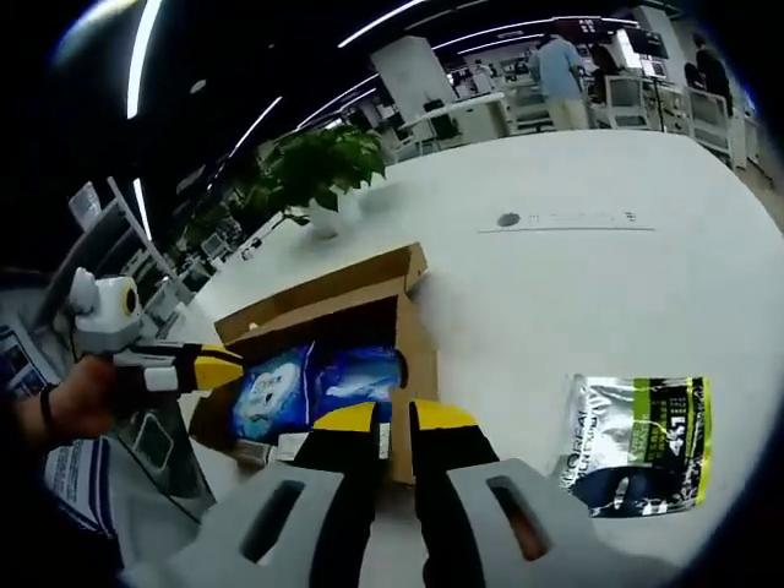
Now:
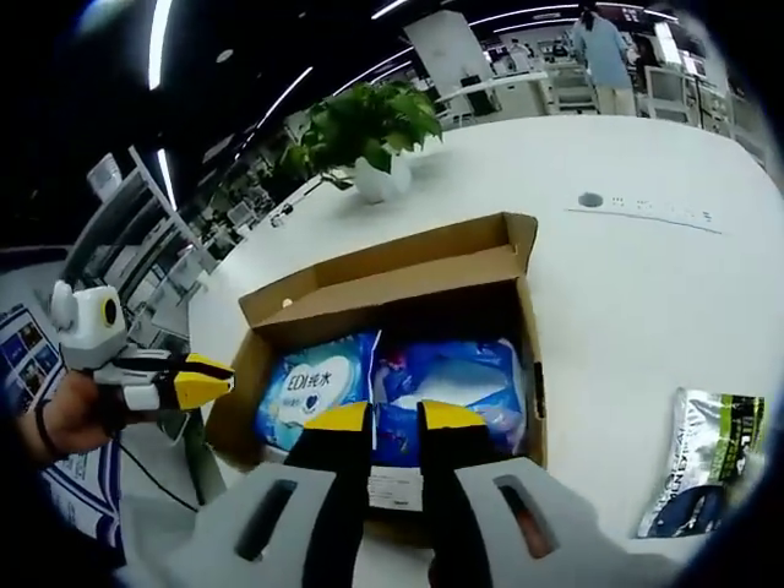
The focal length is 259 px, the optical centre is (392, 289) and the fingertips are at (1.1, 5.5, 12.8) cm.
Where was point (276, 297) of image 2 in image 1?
[244, 321]
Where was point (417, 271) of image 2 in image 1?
[350, 295]
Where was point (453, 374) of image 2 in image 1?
[367, 370]
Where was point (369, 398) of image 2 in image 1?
[305, 392]
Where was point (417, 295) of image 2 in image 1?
[333, 312]
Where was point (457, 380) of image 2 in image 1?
[370, 374]
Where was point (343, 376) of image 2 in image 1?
[290, 377]
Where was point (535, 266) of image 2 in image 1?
[446, 283]
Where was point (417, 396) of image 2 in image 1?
[341, 388]
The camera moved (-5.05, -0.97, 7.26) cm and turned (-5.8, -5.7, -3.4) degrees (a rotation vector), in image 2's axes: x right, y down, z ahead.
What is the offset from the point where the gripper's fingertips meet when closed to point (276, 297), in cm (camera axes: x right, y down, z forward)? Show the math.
In image 1: (244, 321)
Lens distortion: too large to triangulate
Estimated depth ≈ 32.4 cm
Right of the camera ≈ -15.7 cm
Down from the camera ≈ 1.0 cm
From the fingertips = (right, down, depth) - fingertips = (-15.7, 1.0, 32.4) - (1.1, 5.5, 12.8) = (-16.8, -4.5, 19.6) cm
Between the fingers? no
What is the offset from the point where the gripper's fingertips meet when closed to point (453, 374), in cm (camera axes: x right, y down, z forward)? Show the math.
In image 1: (367, 370)
Lens distortion: too large to triangulate
Estimated depth ≈ 16.1 cm
Right of the camera ≈ 4.0 cm
Down from the camera ≈ 5.6 cm
From the fingertips = (right, down, depth) - fingertips = (4.0, 5.6, 16.1) - (1.1, 5.5, 12.8) = (2.9, 0.1, 3.3) cm
Between the fingers? no
